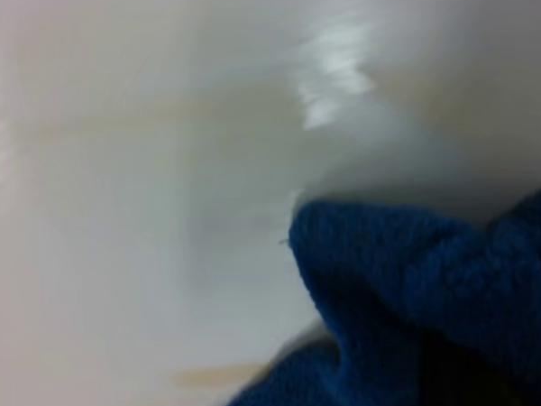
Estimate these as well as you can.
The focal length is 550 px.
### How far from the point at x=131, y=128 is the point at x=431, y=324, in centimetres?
8.0 centimetres.

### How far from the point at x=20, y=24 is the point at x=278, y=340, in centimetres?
9.8 centimetres.

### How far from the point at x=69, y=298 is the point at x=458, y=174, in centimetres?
10.4 centimetres.

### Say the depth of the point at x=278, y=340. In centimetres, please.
14.7 centimetres.

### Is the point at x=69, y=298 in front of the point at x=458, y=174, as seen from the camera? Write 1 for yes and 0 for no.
0

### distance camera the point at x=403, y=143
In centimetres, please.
12.2 centimetres.

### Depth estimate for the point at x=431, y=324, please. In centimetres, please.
11.8 centimetres.

